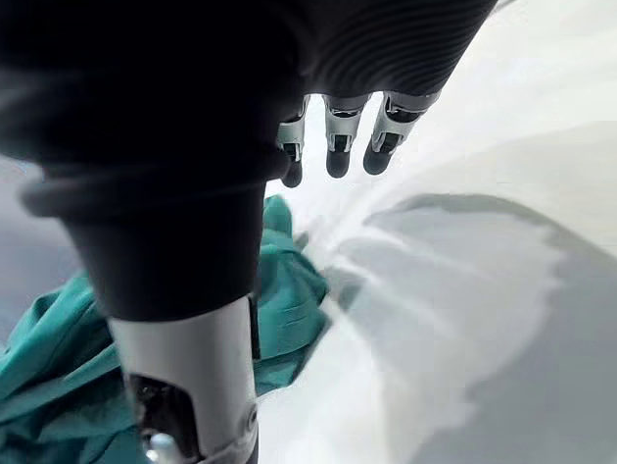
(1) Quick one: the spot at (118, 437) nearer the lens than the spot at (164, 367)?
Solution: no
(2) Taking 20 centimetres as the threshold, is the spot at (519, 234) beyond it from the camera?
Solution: no
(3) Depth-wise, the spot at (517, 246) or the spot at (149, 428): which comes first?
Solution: spot at (149, 428)
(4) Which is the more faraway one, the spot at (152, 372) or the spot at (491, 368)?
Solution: spot at (491, 368)
